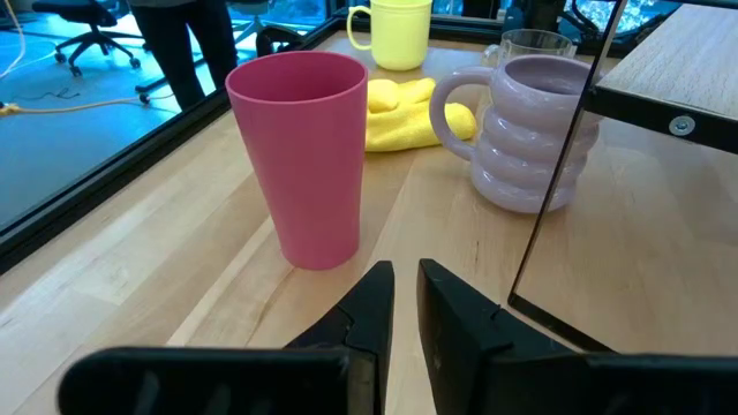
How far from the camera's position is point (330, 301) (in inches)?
9.74

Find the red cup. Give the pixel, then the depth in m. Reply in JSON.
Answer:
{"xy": [302, 151], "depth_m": 0.198}

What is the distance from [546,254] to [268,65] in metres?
0.233

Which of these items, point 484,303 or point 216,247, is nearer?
point 484,303

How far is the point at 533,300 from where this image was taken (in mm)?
247

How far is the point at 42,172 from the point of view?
6.015 ft

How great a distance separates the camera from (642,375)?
0.034 meters

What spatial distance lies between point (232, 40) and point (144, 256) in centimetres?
161.1

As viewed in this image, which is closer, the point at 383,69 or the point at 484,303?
the point at 484,303

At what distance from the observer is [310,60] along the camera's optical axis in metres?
0.229

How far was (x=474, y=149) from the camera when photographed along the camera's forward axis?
323 millimetres

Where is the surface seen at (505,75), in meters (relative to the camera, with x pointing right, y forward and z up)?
(0.093, 0.260, 0.095)

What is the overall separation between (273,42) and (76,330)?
510mm

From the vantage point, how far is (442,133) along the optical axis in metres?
0.341

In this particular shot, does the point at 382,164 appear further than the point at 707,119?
Yes

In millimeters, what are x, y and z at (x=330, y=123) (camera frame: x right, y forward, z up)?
(-22, 195, 45)

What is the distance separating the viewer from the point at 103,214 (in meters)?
0.311

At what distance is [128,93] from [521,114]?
2.917 m
